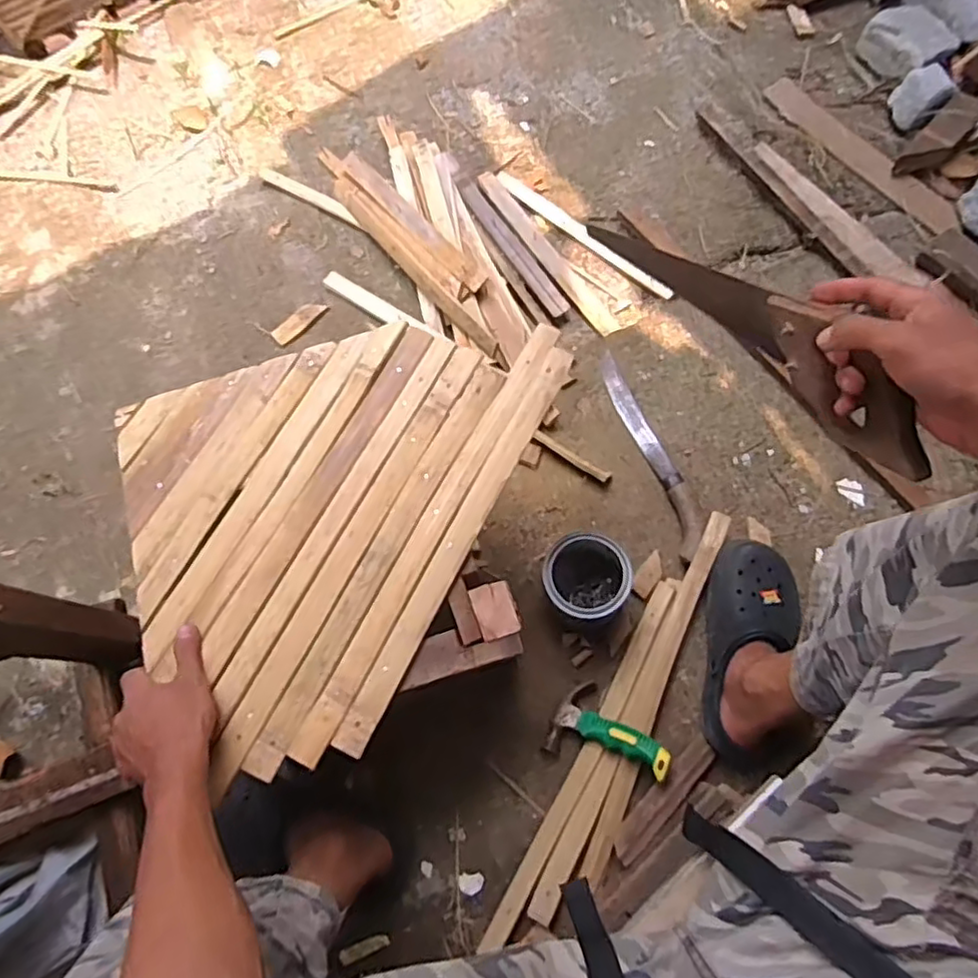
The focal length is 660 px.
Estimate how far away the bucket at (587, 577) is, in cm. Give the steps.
Edges: (588, 532), (588, 634)
True size parallel to the image plane ≈ 13.3 cm
Size in pixels = 634 - 532 = 102 px
Depth = focal length * true size / size in pixels = 660 * 13.3 / 102 = 86.1 cm
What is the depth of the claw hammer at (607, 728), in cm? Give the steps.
Edges: (551, 722), (671, 757)
True size parallel to the image plane ≈ 15.7 cm
Size in pixels = sqrt((671 - 551)^2 + (757 - 722)^2) = 125 px
Depth = focal length * true size / size in pixels = 660 * 15.7 / 125 = 82.9 cm
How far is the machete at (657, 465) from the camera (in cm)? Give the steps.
Edges: (609, 352), (696, 550)
True size parallel to the image plane ≈ 32.2 cm
Size in pixels = sqrt((696 - 609)^2 + (550 - 352)^2) = 216 px
Depth = focal length * true size / size in pixels = 660 * 32.2 / 216 = 98.4 cm
